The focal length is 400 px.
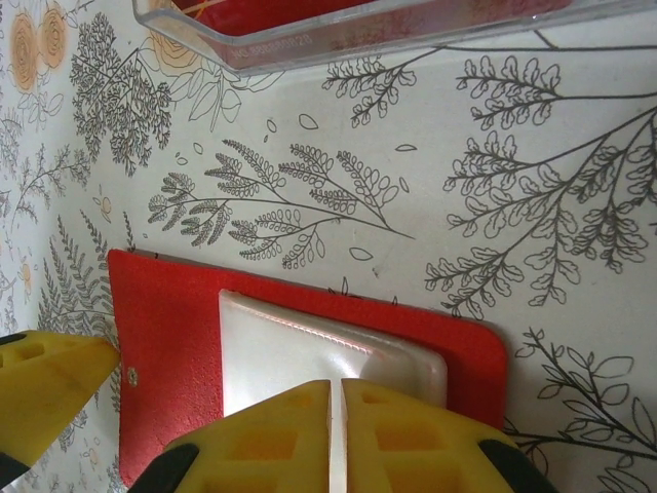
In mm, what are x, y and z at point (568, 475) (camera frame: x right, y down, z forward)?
(45, 44, 76)

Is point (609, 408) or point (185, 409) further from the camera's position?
point (185, 409)

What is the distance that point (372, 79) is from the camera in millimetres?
92

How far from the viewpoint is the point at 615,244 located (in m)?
0.068

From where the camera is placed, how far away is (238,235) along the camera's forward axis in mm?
126

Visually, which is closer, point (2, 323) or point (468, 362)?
point (468, 362)

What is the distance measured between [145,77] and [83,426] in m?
0.194

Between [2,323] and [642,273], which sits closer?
[642,273]

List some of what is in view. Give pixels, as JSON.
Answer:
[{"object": "clear tray", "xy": [339, 36]}]

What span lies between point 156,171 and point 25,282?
0.177 meters

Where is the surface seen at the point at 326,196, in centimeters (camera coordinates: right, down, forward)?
(-0.1, -1.3, 10.3)

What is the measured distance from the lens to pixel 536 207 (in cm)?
7.4

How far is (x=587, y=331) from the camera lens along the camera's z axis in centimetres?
7.1

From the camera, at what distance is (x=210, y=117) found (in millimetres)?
128

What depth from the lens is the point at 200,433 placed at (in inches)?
2.65

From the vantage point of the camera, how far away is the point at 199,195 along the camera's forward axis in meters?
0.135

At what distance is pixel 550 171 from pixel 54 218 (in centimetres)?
23.7

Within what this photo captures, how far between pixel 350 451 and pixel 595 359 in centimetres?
4.7
